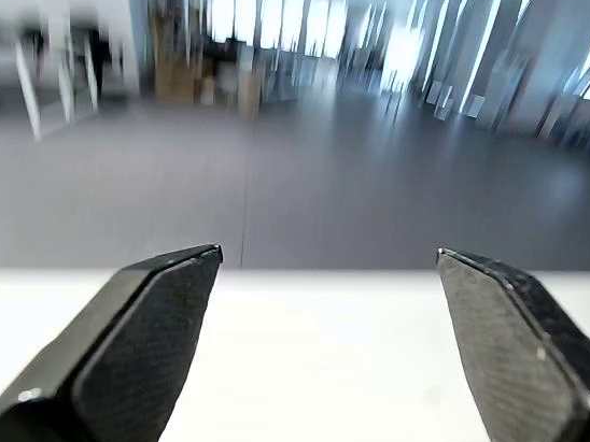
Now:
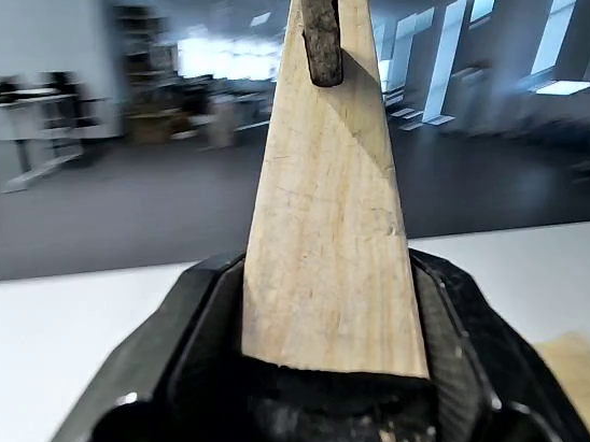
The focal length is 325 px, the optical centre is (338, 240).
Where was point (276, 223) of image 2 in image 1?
moved
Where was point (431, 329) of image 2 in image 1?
on the gripper
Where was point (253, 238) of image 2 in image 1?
moved
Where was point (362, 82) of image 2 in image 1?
moved
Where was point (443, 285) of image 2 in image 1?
on the gripper
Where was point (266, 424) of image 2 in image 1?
moved
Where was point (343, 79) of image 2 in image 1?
moved
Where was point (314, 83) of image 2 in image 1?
moved
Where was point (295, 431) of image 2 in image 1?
moved
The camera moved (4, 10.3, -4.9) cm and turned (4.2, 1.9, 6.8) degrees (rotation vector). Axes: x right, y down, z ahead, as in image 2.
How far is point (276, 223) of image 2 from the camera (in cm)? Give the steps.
In image 1: it moved, so can't triangulate
Depth by eye ~ 8.5 cm
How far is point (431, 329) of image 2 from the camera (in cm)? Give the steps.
In image 1: it moves with the camera, so can't triangulate
Depth by eye ~ 6.9 cm
